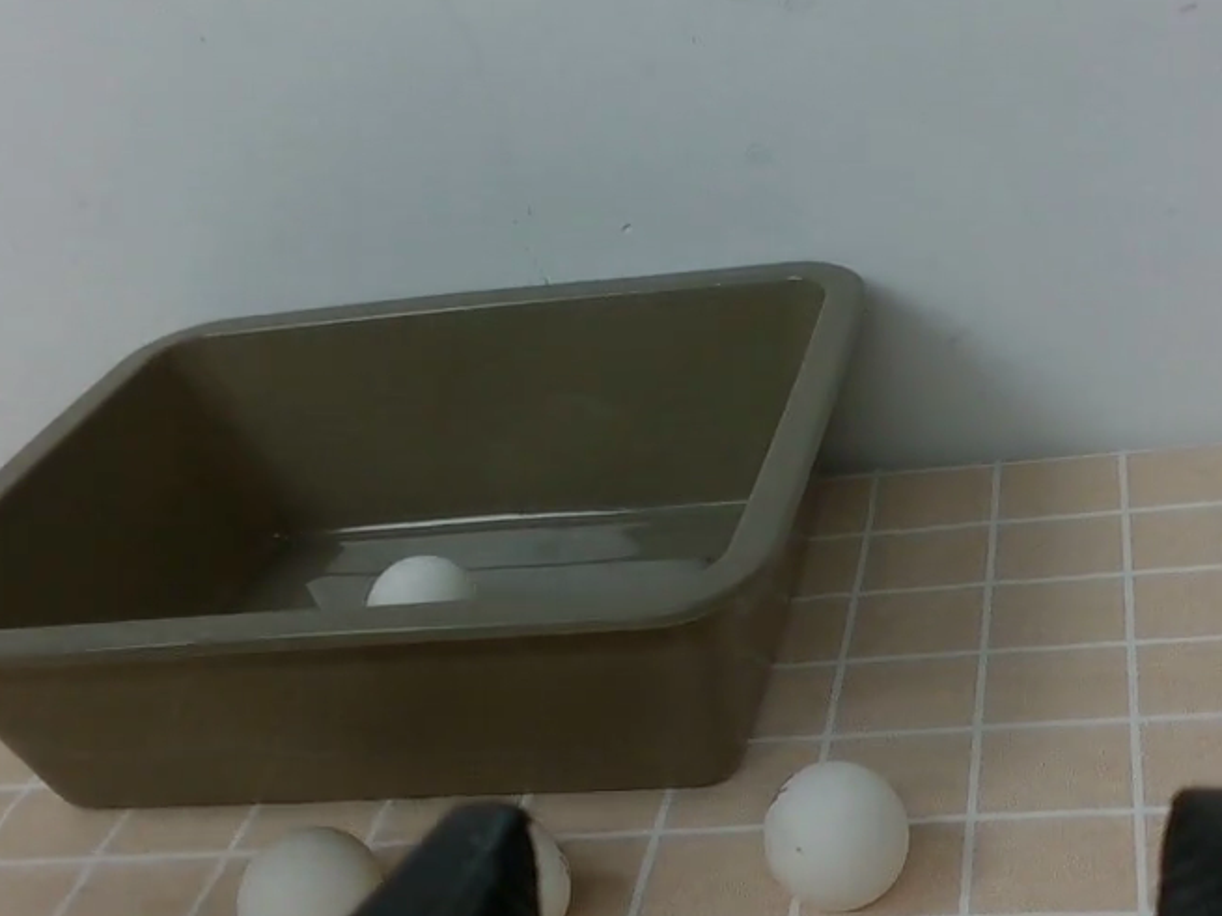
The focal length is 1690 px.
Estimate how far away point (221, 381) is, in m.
0.689
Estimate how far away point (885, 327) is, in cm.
65.1
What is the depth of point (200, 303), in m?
0.704
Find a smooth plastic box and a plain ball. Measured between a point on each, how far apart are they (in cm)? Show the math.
Smooth plastic box: pixel (547, 433), depth ~ 67.3 cm
Plain ball: pixel (836, 816), depth ~ 45.0 cm
Offset in the image plane ~ 15.3 cm
Depth offset = 67.3 - 45.0 = 22.3 cm
Distance = sqrt(offset in the image plane**2 + depth offset**2) = sqrt(15.3**2 + 22.3**2) = 27.0 cm
